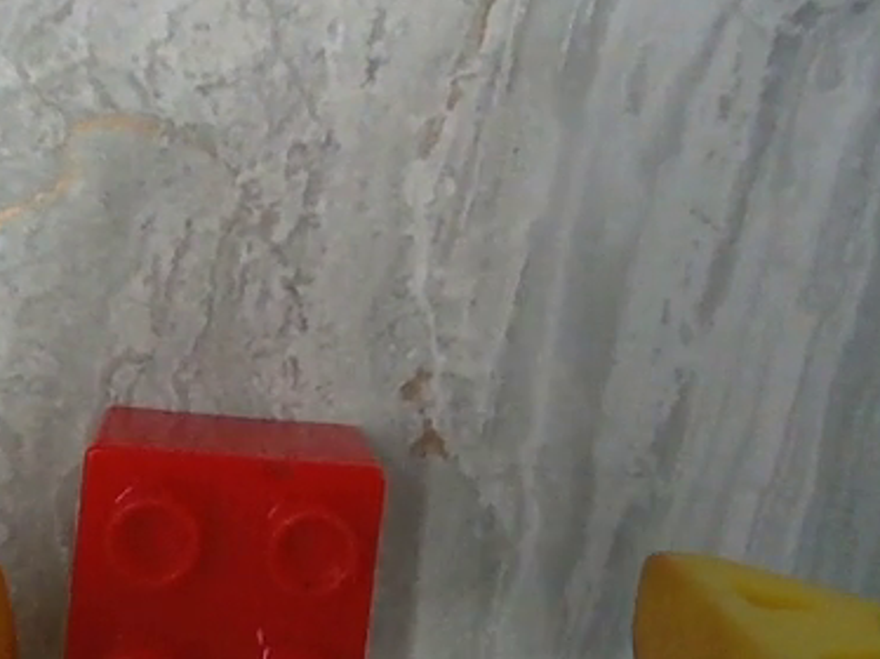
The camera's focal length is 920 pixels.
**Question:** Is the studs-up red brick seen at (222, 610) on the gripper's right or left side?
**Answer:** left

